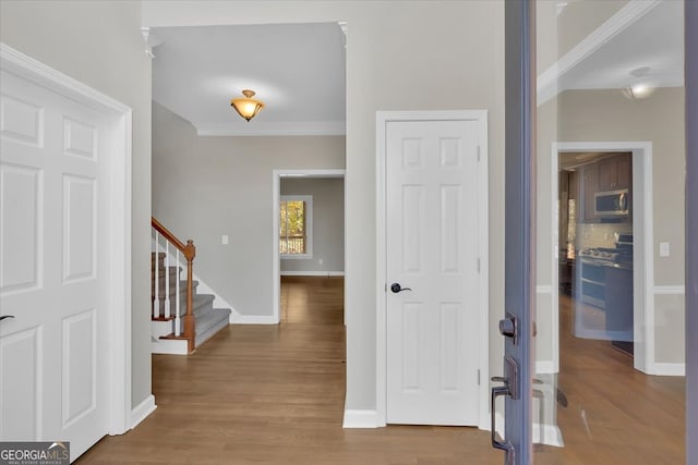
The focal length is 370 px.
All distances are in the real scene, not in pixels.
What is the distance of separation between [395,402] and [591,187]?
2.27 m

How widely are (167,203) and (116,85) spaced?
10.4ft

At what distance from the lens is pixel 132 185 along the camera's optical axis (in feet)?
8.27

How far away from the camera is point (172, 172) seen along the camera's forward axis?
17.3 ft

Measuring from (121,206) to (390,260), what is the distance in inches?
71.6

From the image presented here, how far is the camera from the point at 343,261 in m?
10.1

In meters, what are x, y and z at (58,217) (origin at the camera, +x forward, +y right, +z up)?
(2.03, -1.60, 0.08)

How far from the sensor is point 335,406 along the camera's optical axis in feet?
9.21

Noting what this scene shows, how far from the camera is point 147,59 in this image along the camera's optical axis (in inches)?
107

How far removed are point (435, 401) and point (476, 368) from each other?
35 centimetres

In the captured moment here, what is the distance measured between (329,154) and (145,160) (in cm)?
283

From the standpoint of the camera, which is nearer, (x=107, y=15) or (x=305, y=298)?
(x=107, y=15)

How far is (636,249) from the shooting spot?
47cm

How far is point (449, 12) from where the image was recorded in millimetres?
2504

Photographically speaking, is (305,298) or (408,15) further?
(305,298)

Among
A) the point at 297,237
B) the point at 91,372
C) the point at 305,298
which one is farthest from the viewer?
the point at 297,237

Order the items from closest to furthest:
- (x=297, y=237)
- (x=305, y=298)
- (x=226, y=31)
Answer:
(x=226, y=31)
(x=305, y=298)
(x=297, y=237)

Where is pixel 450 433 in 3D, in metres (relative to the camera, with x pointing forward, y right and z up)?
(2.44, 0.67, -1.33)

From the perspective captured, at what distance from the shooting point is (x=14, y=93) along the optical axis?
176 cm

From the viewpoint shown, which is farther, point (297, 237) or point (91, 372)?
point (297, 237)

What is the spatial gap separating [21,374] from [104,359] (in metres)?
0.59

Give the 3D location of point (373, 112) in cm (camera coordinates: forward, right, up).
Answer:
(254, 17, 83)

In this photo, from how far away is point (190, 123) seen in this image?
203 inches
